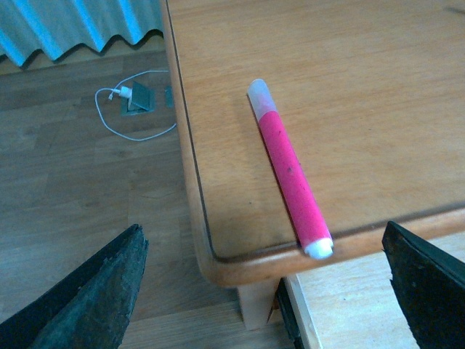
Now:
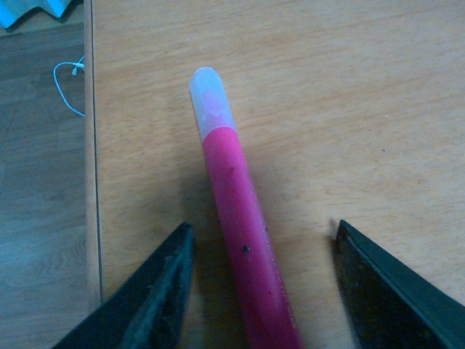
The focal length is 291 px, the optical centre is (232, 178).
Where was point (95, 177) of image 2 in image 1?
[191, 141]
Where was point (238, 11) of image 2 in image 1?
[274, 47]
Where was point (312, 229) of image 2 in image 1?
[326, 169]
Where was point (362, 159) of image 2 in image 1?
[356, 133]
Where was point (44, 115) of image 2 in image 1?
[83, 133]
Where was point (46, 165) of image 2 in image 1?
[84, 176]
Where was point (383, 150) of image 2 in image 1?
[369, 129]
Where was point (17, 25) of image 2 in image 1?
[63, 58]
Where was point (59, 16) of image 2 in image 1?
[100, 50]
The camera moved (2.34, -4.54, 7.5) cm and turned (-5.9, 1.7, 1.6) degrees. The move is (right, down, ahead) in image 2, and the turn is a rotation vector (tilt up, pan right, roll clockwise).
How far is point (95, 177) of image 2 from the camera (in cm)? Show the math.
Same point in image 1: (191, 141)
Lens distortion: small
With the camera's turn undone = (191, 141) rotated by (5.9, -1.7, -1.6) degrees = (180, 111)
Parallax in x = 180 - 95 = 85 px
Pixels from centre = 180 - 232 = -52 px
Depth = (focal length * move right - pixels from centre * move ahead) / parallax = (291 * 2.34 - (-52) * 7.5) / 85 = (680.94 - (-390)) / 85 = 1070.94 / 85 = 12.6 cm
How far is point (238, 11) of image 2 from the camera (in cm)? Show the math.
Same point in image 1: (274, 47)
Lens distortion: small
With the camera's turn undone = (274, 47) rotated by (5.9, -1.7, -1.6) degrees = (263, 9)
Parallax in x = 263 - 238 = 25 px
Pixels from centre = 263 - 232 = 31 px
Depth = (focal length * move right - pixels from centre * move ahead) / parallax = (291 * 2.34 - 31 * 7.5) / 25 = (680.94 - 232.5) / 25 = 448.44 / 25 = 17.9 cm
